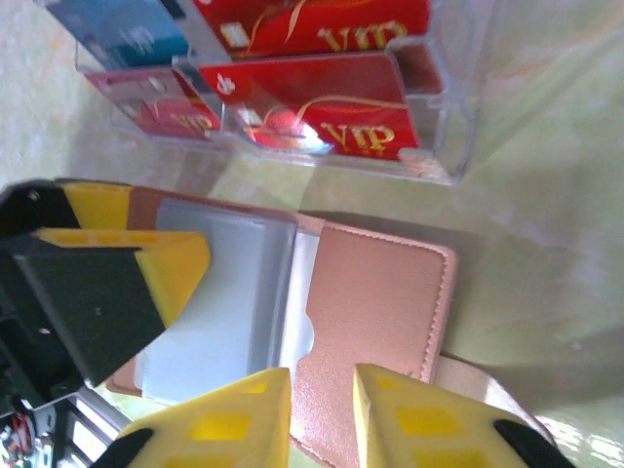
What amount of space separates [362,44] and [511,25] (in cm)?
5.7

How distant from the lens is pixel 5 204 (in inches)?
6.52

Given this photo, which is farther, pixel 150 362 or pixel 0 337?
pixel 150 362

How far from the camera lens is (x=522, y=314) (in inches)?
5.03

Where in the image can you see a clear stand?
(453, 127)

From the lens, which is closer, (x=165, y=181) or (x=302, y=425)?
(x=302, y=425)

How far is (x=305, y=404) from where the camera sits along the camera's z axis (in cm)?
16.5

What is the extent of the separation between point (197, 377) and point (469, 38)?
6.97 inches

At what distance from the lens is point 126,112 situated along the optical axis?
223 millimetres

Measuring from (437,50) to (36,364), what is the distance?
16.8 centimetres

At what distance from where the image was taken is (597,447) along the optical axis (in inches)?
4.57

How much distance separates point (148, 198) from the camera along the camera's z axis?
17.8 cm

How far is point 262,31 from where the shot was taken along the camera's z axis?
0.13 m

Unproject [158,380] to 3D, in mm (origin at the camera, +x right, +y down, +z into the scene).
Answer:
(-75, 70, 180)

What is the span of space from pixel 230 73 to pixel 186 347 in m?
0.12

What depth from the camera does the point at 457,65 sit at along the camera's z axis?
12.0cm

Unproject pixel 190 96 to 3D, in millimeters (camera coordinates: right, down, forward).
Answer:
(-57, -63, 173)

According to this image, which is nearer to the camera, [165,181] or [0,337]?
[0,337]
